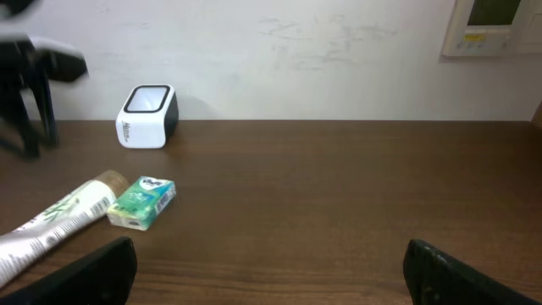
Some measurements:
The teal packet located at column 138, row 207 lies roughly 28.3 centimetres from the fingertips.
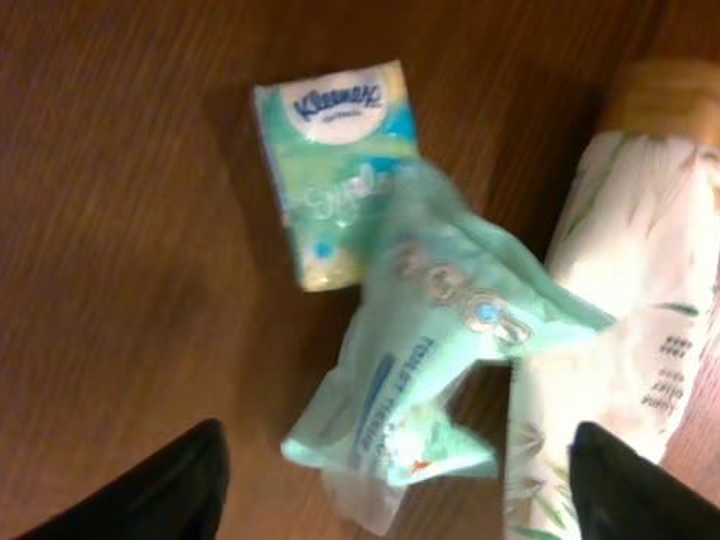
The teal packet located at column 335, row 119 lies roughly 12.4 centimetres from the fingertips.
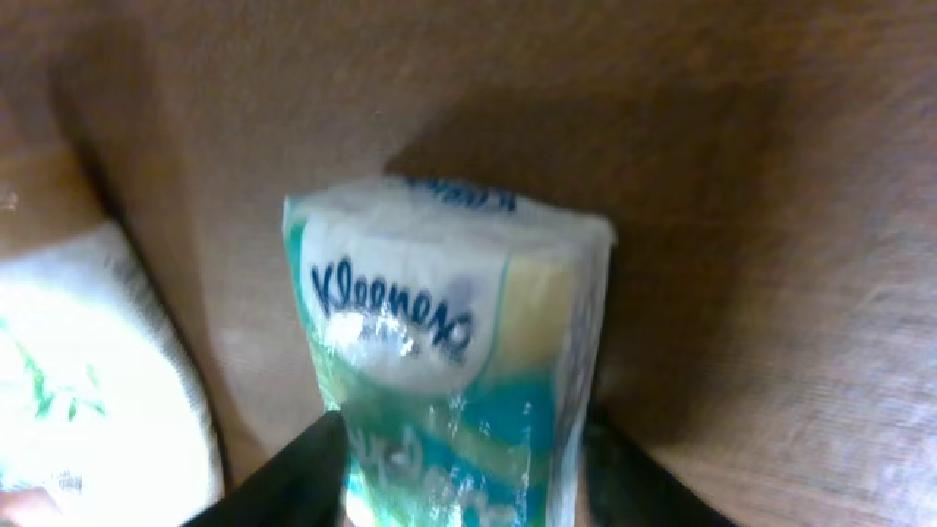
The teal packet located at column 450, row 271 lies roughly 4.5 centimetres from the fingertips.
